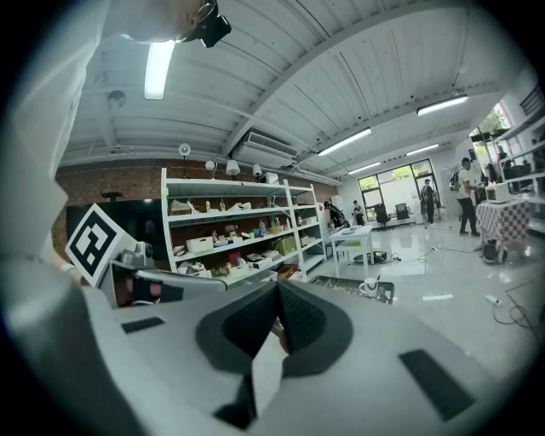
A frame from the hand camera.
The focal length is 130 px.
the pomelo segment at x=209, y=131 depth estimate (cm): not in view
